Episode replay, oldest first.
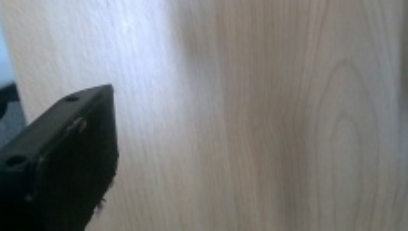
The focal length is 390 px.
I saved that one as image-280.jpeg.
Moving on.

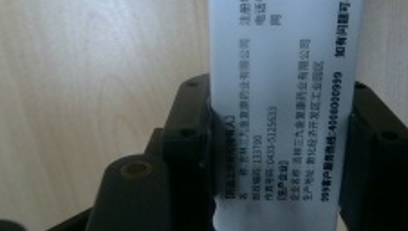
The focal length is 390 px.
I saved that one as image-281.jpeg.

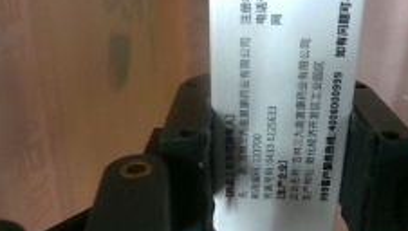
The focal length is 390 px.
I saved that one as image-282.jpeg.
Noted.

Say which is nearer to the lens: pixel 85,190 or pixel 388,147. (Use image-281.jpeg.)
pixel 388,147
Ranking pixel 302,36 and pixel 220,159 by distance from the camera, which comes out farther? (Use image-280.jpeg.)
pixel 220,159
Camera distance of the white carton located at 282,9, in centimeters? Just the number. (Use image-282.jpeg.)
7.3
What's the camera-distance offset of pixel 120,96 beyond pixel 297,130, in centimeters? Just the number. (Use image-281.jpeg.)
11.1
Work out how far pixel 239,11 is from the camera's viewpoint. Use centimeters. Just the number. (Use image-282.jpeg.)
7.5
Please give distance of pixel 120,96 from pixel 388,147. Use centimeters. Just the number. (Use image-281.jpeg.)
14.5
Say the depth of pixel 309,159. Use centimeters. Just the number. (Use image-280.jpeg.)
16.1
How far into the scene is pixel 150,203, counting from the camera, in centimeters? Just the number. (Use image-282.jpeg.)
6.4
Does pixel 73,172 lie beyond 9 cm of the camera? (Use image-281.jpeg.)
Yes.
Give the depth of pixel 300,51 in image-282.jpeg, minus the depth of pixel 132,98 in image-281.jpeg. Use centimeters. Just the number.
-11.9
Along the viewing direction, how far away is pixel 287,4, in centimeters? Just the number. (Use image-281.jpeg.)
7.2
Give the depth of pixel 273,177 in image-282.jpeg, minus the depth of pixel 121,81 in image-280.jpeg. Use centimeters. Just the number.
-6.6
